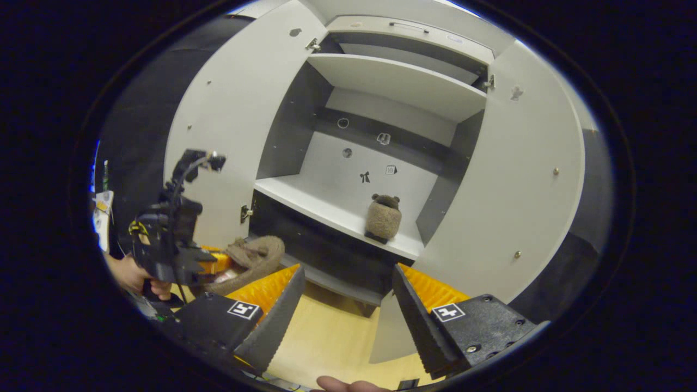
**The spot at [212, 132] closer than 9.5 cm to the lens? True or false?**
False

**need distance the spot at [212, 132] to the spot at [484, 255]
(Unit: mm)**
484 mm

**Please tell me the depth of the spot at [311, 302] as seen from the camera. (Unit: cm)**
46.0 cm

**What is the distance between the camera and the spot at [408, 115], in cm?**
53.9 cm

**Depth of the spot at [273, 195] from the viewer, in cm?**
41.1 cm

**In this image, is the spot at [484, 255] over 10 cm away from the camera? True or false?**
True

